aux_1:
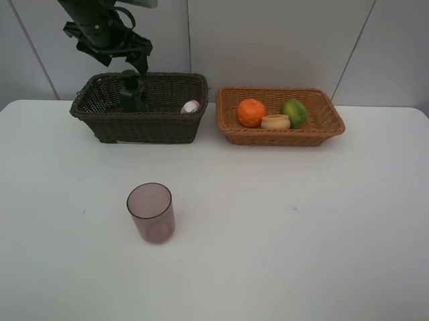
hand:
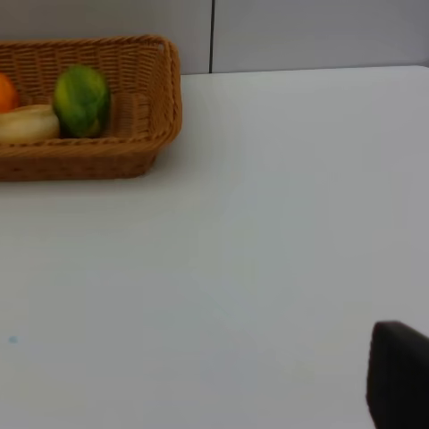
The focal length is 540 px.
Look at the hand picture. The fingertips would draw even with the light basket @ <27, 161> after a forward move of 16.1 in.
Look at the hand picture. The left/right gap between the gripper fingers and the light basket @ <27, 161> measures 4.5 in to the left.
